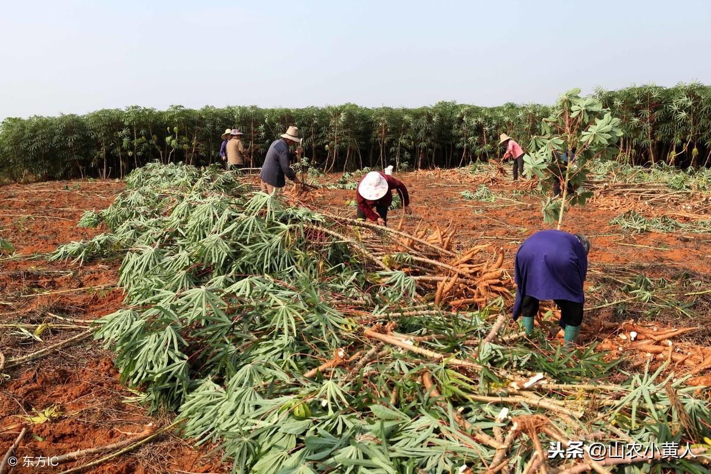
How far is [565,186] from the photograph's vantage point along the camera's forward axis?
4.12 m

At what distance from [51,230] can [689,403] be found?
25.4 ft

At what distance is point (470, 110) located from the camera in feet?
58.4

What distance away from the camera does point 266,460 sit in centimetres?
208

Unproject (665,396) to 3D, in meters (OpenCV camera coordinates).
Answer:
(1.34, 0.69, 2.12)

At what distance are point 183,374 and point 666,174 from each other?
12253 mm

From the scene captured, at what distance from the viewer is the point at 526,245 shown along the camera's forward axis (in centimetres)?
323

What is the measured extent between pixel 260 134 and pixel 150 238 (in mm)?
12169

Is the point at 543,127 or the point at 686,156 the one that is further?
the point at 686,156

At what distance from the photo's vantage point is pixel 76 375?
3236 millimetres

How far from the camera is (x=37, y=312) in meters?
4.08

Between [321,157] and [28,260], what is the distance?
12594 millimetres

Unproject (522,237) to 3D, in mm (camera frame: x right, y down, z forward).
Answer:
(2369, 13, 6973)

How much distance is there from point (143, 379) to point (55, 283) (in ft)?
8.94

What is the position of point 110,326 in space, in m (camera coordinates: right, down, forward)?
(-1.53, 0.56, 3.06)

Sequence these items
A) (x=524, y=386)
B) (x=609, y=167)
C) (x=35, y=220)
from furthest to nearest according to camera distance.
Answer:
(x=609, y=167) → (x=35, y=220) → (x=524, y=386)

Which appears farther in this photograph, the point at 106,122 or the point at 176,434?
the point at 106,122

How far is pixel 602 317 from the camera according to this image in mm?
3873

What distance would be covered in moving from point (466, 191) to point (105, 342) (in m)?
8.85

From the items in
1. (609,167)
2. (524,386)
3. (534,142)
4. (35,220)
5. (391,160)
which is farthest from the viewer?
(391,160)

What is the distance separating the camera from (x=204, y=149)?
599 inches

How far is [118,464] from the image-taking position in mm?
2426

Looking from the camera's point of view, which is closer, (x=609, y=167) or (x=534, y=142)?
(x=534, y=142)
